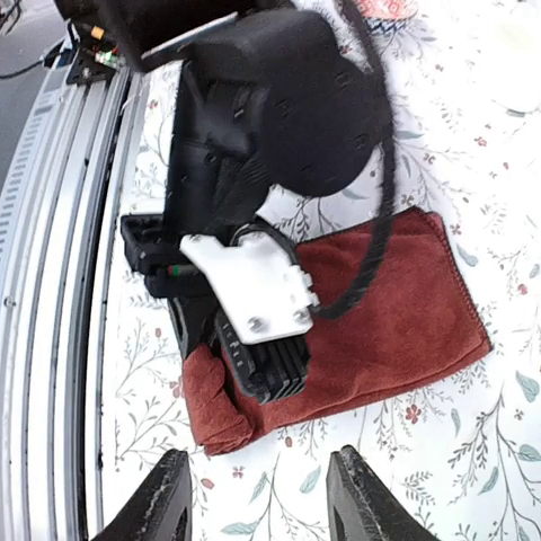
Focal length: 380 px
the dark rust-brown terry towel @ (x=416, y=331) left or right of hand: right
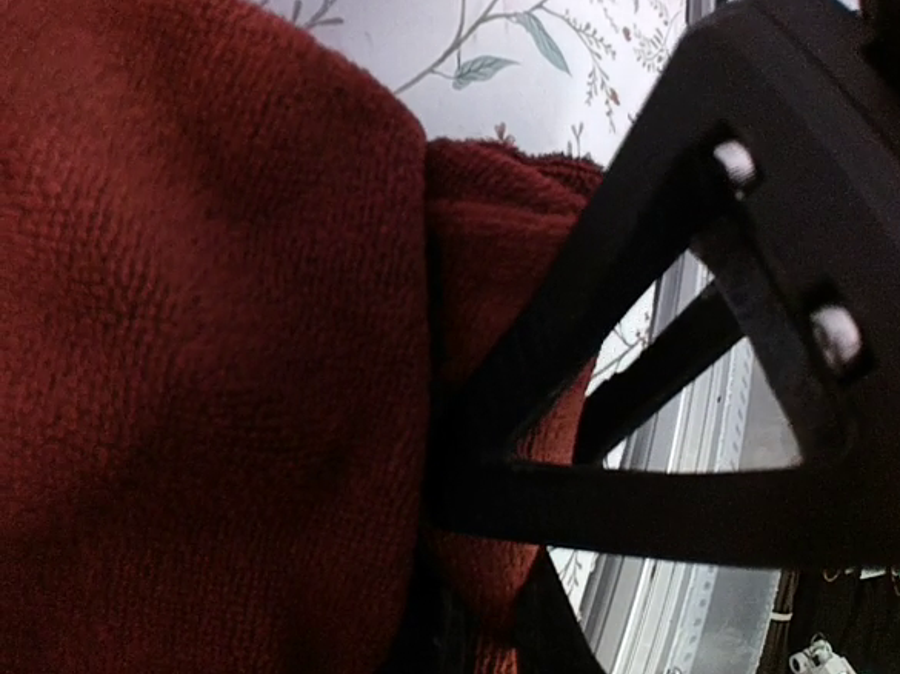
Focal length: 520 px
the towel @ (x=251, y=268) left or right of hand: left
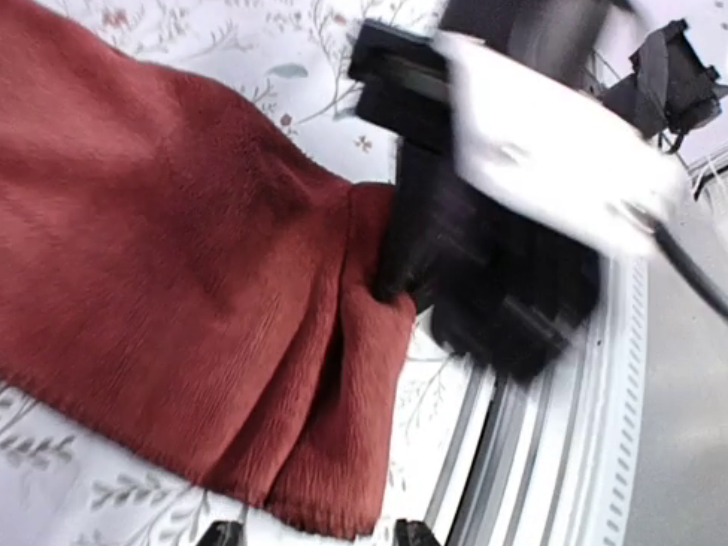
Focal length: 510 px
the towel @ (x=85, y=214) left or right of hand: left
